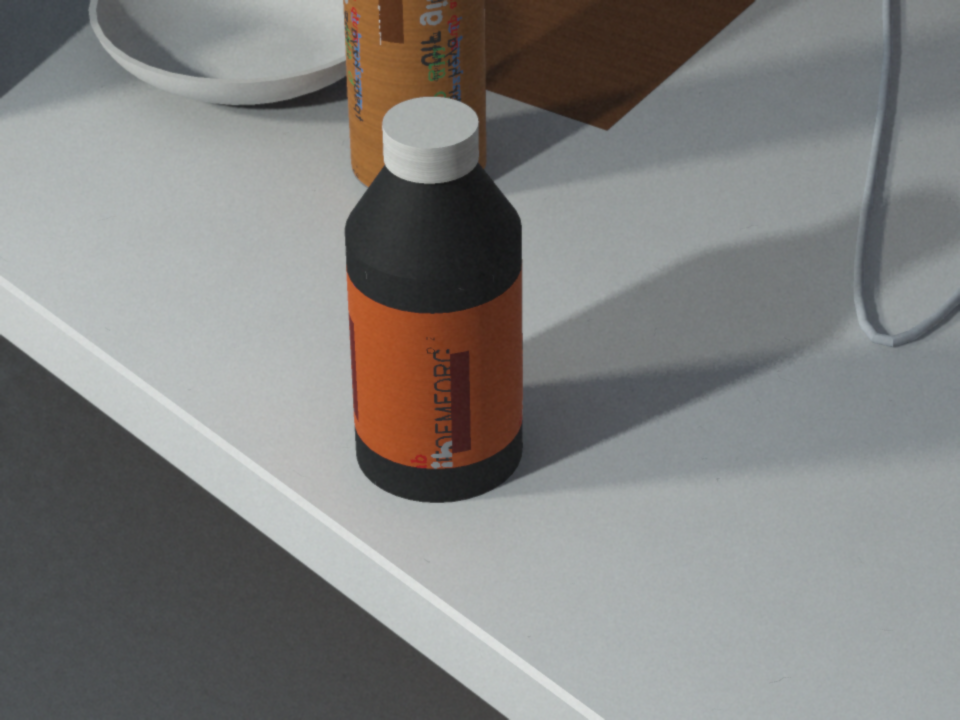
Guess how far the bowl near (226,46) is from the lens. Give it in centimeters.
about 113.1 centimeters
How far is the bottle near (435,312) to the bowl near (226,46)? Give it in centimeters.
about 31.4 centimeters
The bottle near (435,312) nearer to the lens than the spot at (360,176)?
yes
